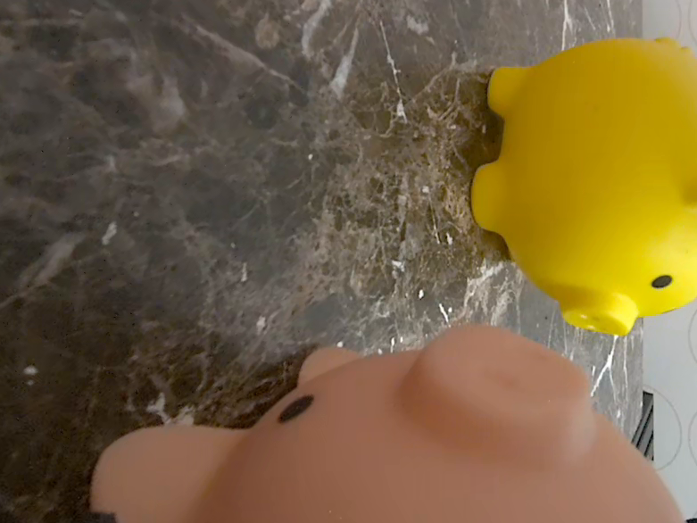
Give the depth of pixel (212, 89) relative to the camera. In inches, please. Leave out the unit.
5.4

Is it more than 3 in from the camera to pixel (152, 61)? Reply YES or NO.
YES

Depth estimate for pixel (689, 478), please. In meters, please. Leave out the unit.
0.694

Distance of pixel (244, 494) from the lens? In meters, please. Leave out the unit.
0.098

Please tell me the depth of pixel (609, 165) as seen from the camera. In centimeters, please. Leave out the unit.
21.3

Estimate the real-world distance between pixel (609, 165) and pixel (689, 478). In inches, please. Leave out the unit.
24.9

